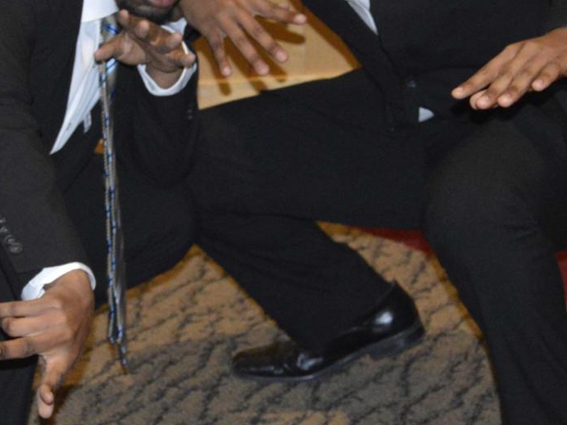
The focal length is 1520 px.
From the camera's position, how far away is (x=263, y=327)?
325cm

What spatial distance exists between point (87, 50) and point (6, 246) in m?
0.55

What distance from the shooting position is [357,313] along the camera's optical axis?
3037 millimetres

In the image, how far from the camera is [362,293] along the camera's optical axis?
9.98ft

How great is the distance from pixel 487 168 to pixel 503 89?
0.41 m

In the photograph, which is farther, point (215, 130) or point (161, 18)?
point (215, 130)

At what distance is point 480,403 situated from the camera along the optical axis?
2931mm

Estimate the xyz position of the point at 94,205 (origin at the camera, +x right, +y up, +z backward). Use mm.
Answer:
(-321, 12, -2577)

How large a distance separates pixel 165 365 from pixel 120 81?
0.70 m

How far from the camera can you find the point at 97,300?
2516 millimetres

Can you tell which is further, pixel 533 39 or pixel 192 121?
pixel 192 121

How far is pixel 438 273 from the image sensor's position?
352 cm

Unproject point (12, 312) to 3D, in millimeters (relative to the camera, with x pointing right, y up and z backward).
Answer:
(-328, -122, -1833)

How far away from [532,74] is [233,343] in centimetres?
125

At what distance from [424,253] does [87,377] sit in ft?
3.21

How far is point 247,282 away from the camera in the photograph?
2999mm

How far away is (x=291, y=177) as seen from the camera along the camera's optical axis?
289cm

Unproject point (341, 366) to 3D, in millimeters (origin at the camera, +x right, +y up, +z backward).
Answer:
(113, -305, -3048)

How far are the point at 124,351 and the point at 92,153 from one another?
15.9 inches

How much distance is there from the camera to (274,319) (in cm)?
301

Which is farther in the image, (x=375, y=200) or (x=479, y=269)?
(x=375, y=200)
